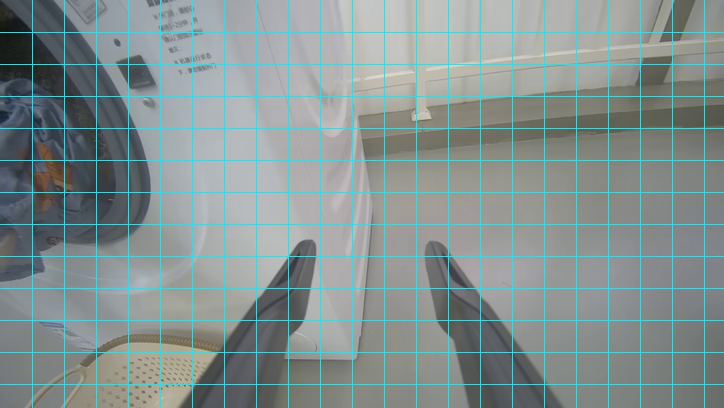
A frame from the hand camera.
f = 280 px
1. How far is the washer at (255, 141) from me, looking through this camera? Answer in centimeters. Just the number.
22.1
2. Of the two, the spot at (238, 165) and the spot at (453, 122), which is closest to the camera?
spot at (238, 165)
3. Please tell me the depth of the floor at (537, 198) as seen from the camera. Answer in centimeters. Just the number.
74.2
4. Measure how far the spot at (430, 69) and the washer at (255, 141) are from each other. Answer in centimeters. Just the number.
101.1
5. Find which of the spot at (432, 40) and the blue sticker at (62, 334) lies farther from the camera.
spot at (432, 40)
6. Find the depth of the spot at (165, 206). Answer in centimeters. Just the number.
29.9
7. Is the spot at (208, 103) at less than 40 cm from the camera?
yes
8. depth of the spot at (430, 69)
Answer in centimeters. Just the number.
102.5
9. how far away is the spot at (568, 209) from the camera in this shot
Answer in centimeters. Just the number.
68.9
